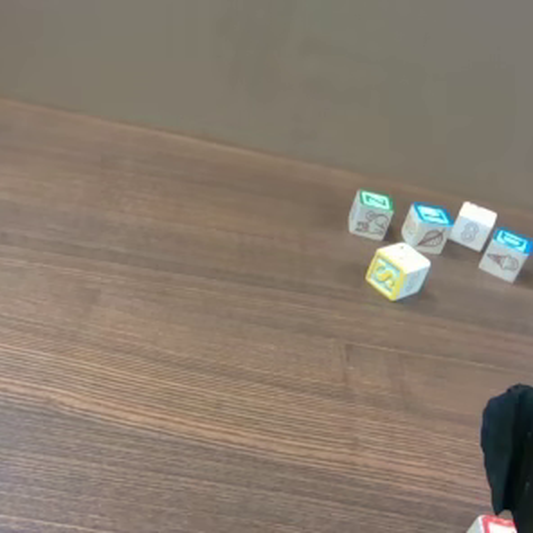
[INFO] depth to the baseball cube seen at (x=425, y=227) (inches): 19.5
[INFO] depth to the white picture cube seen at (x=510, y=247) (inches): 19.0
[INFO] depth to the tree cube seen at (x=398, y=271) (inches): 16.8
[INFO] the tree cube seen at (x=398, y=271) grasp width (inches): 1.6
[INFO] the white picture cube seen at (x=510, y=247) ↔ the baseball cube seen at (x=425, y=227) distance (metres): 0.070
